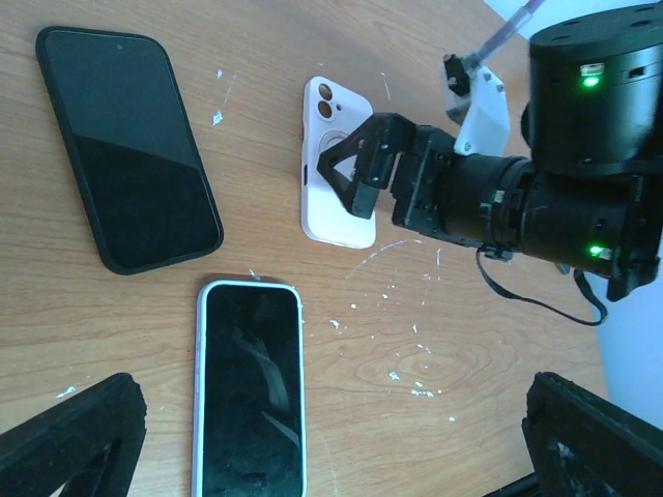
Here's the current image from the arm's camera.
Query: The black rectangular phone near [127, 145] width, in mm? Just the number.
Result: 76
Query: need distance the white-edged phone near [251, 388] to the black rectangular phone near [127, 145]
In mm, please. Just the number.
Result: 170
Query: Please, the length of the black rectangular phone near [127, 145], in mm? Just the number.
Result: 150
